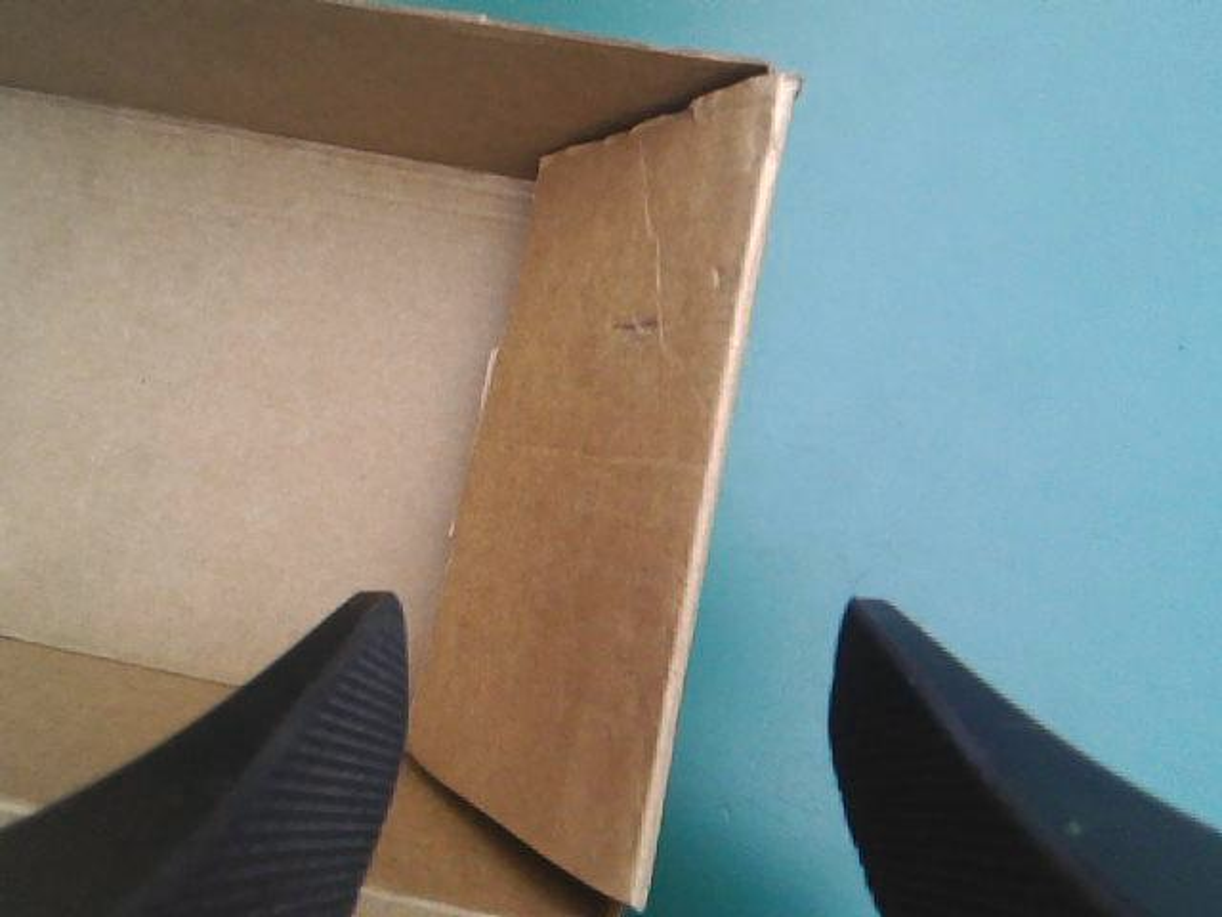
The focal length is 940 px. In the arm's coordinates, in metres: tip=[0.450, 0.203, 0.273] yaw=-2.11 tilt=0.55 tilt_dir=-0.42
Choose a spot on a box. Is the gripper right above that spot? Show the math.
Box: pixel (375, 291)
Where the gripper would land: (640, 635)
Gap right in the picture ~ -0.093 m
Gap up in the picture ~ 0.106 m
Picture right, in the arm's axes = (cos(yaw), sin(yaw)) = (cos(-2.11), sin(-2.11)) = (-0.513, -0.858)
Picture up, in the arm's axes = (-sin(yaw), cos(yaw)) = (0.858, -0.513)
Move = gap right * picture right + gap up * picture up = -0.093 * (-0.513, -0.858) + 0.106 * (0.858, -0.513) = (0.139, 0.025) m
Goal = tip + move = (0.450, 0.203) + (0.139, 0.025) = (0.589, 0.228) m
Distance to move = sqrt(0.139**2 + 0.025**2) = 0.141 m
Lined up (within 0.02 m)? 0.141 >= 0.02, so no
